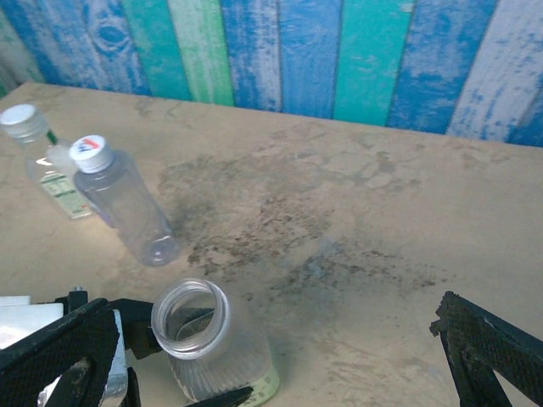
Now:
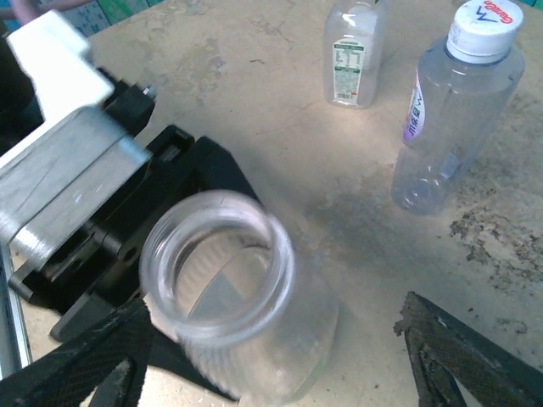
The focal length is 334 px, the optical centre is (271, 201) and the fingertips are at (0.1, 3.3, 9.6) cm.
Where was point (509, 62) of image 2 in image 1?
[121, 160]
